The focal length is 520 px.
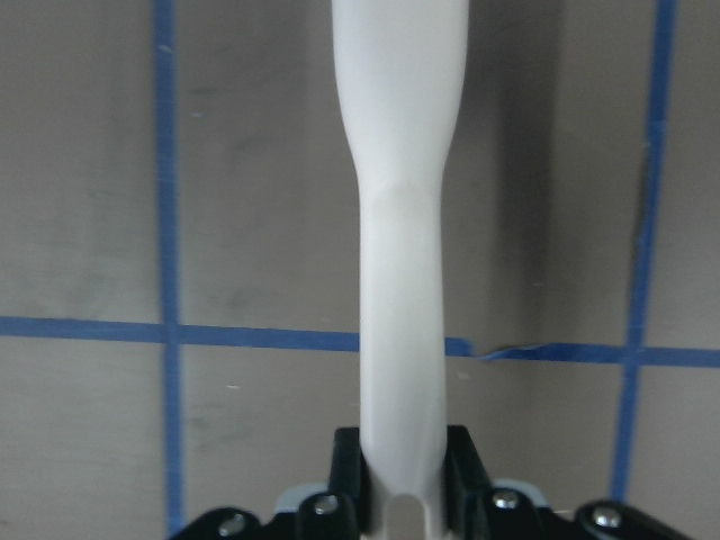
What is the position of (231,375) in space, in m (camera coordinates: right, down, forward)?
(-0.070, 0.056, 0.269)

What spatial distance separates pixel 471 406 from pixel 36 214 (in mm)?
240

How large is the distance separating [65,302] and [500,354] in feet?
0.731

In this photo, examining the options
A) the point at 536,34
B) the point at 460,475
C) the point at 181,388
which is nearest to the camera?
the point at 460,475

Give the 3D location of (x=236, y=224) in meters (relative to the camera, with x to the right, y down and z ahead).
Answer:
(-0.064, -0.021, 0.258)

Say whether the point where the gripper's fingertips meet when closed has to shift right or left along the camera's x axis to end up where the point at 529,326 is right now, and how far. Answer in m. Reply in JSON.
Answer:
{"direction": "right", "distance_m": 0.072}

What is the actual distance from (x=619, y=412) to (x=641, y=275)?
74 millimetres

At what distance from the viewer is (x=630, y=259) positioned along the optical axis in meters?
0.259

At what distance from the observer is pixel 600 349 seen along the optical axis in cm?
26.8

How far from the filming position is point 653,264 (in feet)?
0.852

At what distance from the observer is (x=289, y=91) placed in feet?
0.815

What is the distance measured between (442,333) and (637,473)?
0.659ft

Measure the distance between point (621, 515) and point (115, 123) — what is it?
0.255 metres

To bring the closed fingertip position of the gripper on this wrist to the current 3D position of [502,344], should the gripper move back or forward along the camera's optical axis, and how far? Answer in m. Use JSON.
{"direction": "forward", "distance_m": 0.108}

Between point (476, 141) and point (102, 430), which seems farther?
point (102, 430)

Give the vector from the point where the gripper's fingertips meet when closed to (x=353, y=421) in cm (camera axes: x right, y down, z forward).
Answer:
(-1.8, 2.1, 11.4)

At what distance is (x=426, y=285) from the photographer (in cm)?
14.7

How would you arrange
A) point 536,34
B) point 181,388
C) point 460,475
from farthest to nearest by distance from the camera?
point 181,388
point 536,34
point 460,475

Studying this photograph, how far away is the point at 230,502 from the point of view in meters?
0.279

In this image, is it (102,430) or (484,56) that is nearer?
(484,56)

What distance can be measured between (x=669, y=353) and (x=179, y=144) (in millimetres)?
269

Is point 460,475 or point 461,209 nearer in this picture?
point 460,475

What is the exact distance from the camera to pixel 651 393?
272 millimetres

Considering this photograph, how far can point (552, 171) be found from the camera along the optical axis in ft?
0.831

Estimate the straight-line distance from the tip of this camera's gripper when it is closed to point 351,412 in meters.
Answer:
0.116

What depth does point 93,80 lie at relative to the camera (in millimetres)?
247

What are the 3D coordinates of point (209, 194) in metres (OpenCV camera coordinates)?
(-0.077, -0.036, 0.255)
